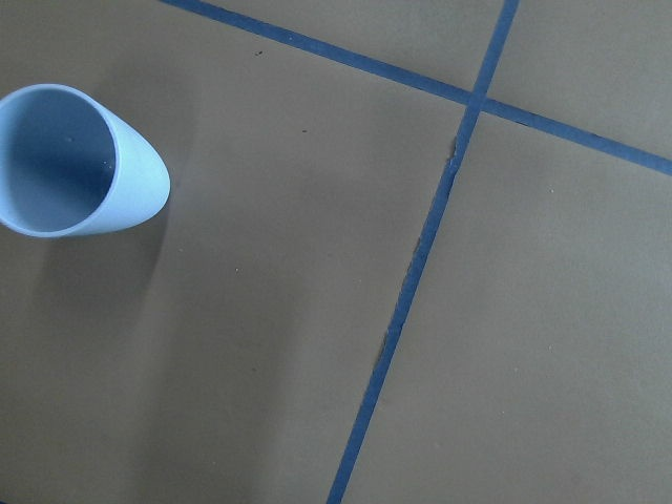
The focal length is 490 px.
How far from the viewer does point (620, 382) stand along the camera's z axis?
1.141ft

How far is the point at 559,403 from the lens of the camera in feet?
1.15

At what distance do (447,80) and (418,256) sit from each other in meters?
0.13

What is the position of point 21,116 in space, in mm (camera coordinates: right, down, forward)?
(-176, -75, 269)

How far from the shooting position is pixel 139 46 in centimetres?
35.0

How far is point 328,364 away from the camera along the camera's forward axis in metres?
0.35

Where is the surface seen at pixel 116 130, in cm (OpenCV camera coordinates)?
(-11.7, -6.3, 25.6)

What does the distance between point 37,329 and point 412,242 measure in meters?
0.28

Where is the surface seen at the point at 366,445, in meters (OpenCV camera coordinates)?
(0.022, 0.142, 0.353)

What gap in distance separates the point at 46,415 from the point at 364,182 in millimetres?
290

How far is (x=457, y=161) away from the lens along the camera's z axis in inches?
13.66

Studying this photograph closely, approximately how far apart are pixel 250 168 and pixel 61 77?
0.15 m

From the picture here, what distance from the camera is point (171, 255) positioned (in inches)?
13.89

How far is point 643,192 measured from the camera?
0.34 meters

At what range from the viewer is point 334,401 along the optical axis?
1.156ft

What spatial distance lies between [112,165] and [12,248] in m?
0.10

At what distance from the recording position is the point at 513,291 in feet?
1.14

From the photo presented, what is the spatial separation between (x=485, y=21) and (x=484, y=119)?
2.73 inches
